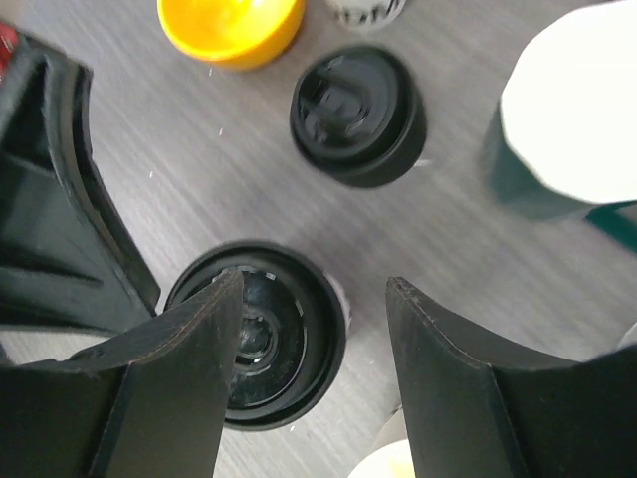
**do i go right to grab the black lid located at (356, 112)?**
yep

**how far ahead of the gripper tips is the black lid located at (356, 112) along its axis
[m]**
0.13 m

